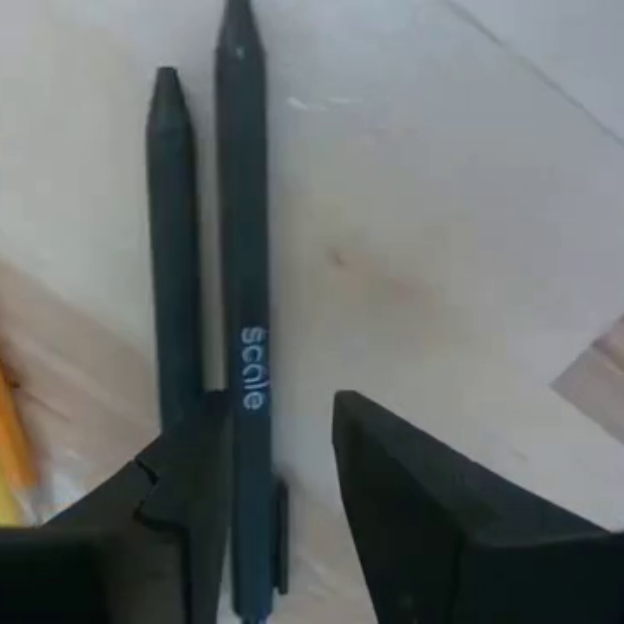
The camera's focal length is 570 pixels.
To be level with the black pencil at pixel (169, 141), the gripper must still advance 0.8 inches.
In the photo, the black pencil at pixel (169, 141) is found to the left of the gripper.
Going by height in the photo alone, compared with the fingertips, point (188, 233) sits higher.
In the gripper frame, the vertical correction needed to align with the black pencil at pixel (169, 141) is 1.9 inches up.
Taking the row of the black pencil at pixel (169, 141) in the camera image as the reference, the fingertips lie below it.
